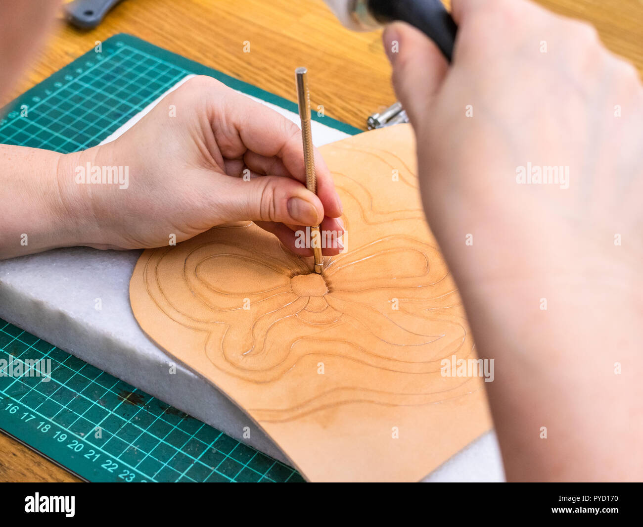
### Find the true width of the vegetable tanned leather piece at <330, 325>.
179 millimeters

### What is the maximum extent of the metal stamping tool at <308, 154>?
102 millimeters

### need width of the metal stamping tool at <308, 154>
5 millimeters

